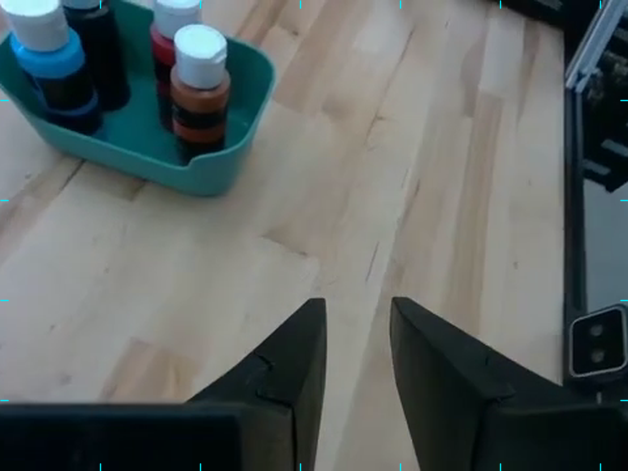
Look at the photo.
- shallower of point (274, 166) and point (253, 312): point (253, 312)
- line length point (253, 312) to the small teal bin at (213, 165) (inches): 4
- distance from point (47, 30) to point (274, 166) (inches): 6
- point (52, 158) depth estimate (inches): 11
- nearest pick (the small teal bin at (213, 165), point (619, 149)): small teal bin at (213, 165)
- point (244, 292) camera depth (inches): 11
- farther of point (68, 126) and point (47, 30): point (68, 126)
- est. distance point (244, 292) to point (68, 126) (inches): 6
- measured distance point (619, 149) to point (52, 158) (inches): 28
